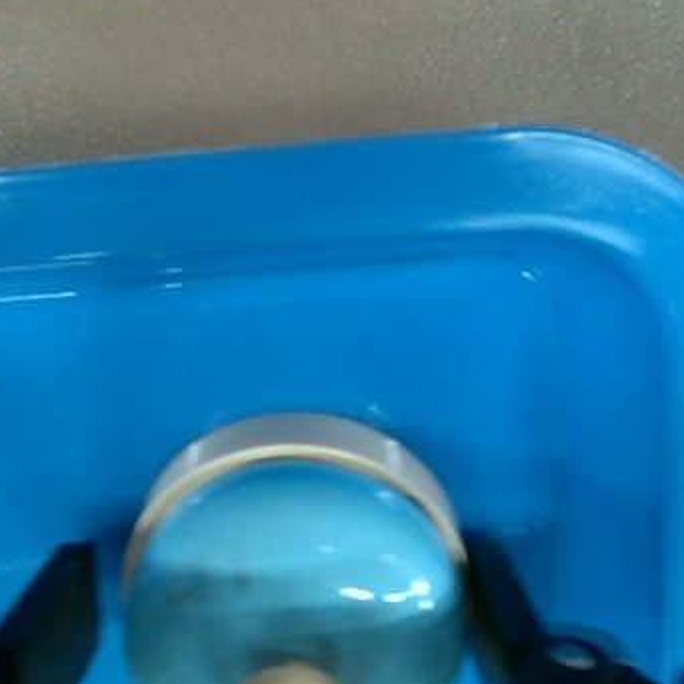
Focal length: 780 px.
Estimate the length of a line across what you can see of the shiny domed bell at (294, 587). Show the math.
Physical span ≈ 6.0 cm
Opposite edges: (123, 587), (467, 587)
Span in pixels = 467 - 123 = 344 px
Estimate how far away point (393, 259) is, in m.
0.136
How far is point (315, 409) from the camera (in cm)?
14.5
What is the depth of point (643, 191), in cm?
10.5
